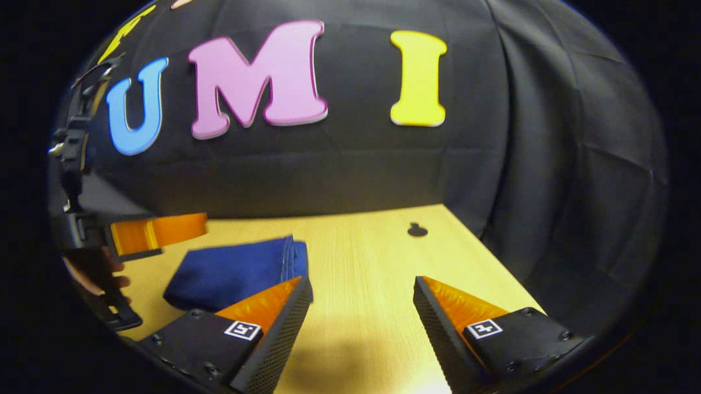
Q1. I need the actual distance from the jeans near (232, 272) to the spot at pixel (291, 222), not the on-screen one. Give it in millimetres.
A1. approx 266 mm

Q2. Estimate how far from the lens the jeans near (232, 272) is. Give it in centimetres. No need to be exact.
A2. It's 36 cm away.

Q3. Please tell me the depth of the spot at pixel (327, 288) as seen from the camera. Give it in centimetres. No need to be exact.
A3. Around 38 cm.

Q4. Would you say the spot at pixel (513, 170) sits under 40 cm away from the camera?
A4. no

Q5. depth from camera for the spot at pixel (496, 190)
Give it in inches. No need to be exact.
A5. Looks like 25 in.

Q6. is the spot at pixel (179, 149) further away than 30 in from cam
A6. no

